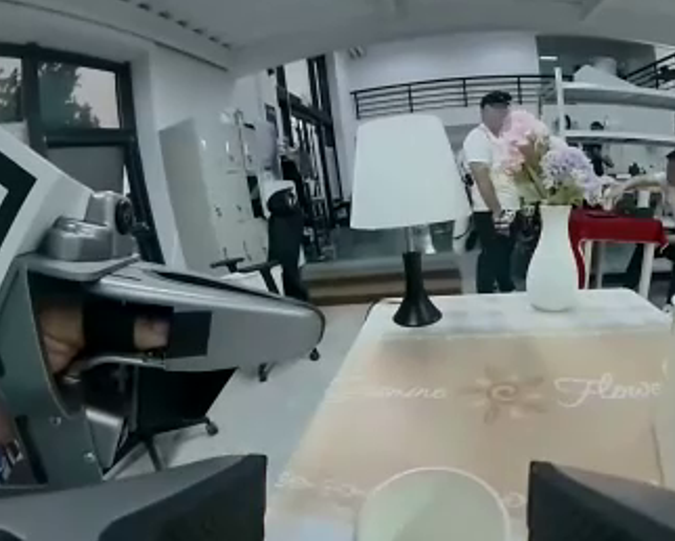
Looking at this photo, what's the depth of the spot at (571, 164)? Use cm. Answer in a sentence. The spot at (571, 164) sits 41.4 cm from the camera.
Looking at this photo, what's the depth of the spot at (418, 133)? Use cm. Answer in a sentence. The spot at (418, 133) sits 47.2 cm from the camera.
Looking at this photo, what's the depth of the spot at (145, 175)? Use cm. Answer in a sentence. The spot at (145, 175) sits 269.2 cm from the camera.
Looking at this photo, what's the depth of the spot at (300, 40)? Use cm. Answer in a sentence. The spot at (300, 40) sits 327.5 cm from the camera.
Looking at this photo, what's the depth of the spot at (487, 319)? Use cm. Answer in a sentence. The spot at (487, 319) sits 53.4 cm from the camera.
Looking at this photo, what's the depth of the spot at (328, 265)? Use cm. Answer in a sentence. The spot at (328, 265) sits 375.9 cm from the camera.
